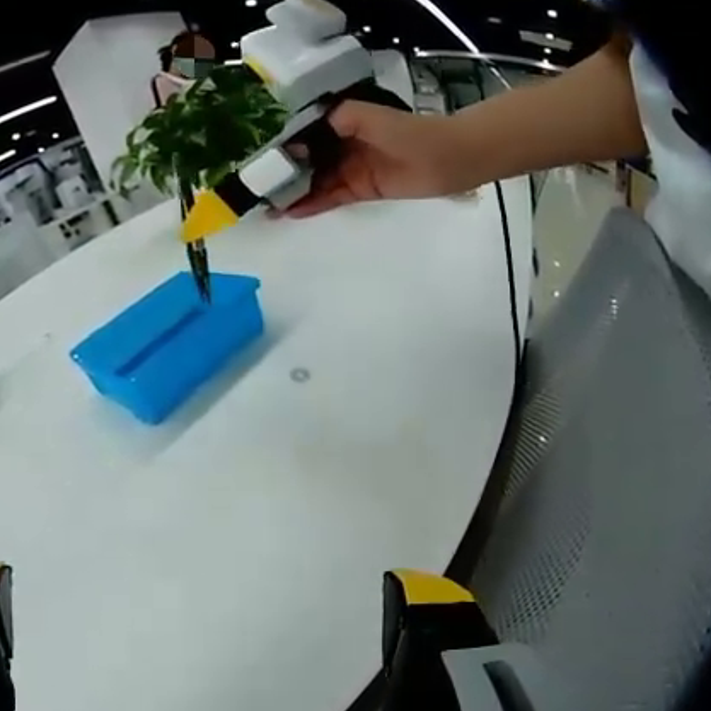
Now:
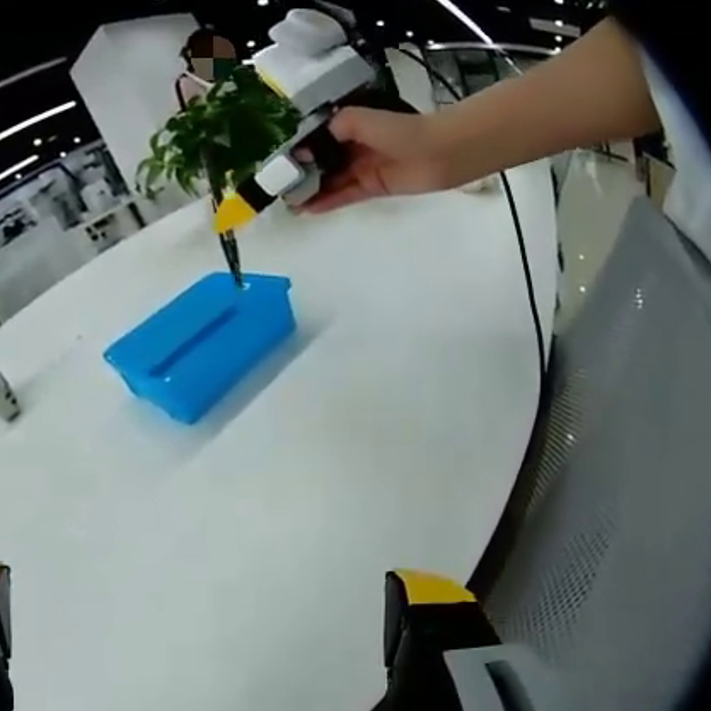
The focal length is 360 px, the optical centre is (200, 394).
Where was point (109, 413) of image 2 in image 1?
[76, 412]
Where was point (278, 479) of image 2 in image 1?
[243, 480]
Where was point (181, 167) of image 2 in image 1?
[156, 165]
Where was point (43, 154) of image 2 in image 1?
[21, 149]
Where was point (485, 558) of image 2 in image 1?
[455, 559]
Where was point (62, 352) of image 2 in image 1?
[30, 349]
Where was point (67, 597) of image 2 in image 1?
[33, 598]
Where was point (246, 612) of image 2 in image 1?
[211, 615]
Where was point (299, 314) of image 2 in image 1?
[266, 315]
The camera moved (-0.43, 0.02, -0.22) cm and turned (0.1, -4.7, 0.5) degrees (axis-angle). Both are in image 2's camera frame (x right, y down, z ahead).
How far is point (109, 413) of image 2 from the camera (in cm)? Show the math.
Match in image 1: (76, 412)
Lens distortion: small
With the camera's turn undone = (76, 412) rotated by (-0.1, 4.7, -0.5) degrees = (108, 413)
Disparity in x = 108 - 109 = -1 px, too small to triangulate
Estimated depth: about 37.5 cm
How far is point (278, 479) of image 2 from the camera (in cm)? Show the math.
Match in image 1: (243, 480)
Lens distortion: small
With the camera's turn undone = (243, 480) rotated by (-0.1, 4.7, -0.5) degrees = (274, 481)
Disparity in x = 274 - 278 = -4 px, too small to triangulate
Estimated depth: about 23.5 cm
